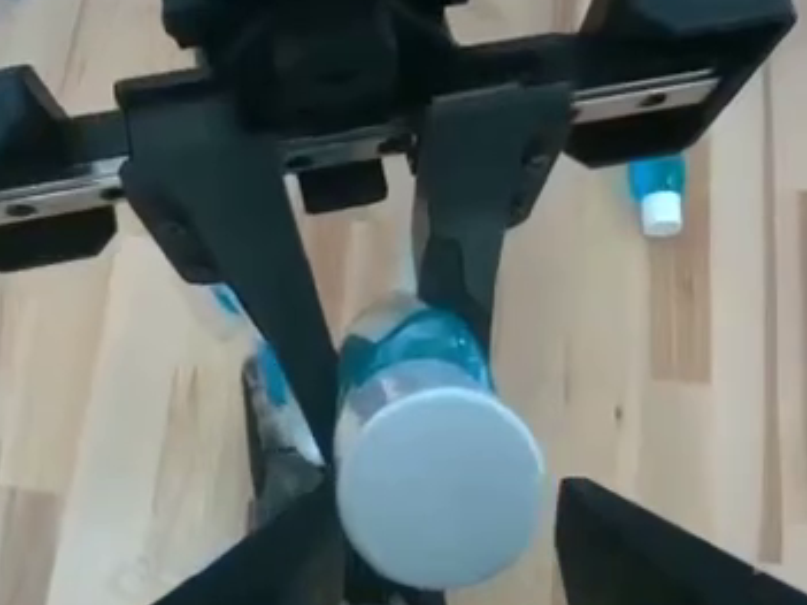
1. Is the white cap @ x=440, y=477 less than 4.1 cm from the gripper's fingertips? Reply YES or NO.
YES
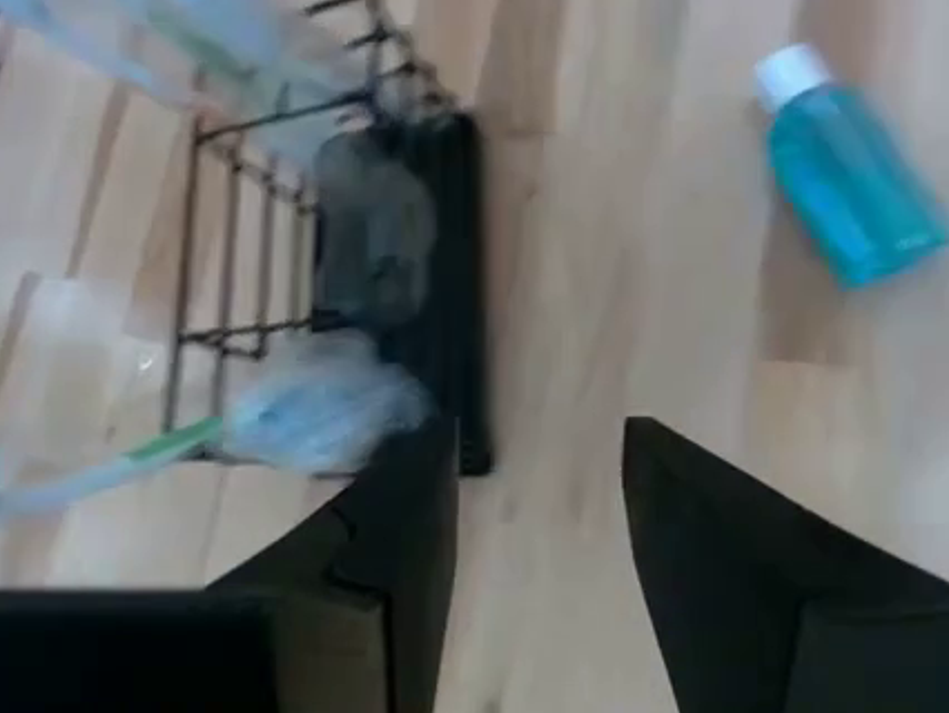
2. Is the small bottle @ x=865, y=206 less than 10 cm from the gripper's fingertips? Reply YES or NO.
NO
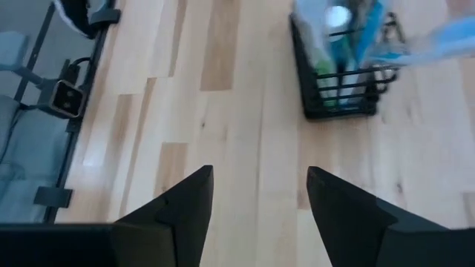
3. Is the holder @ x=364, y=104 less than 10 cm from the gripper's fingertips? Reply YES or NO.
NO
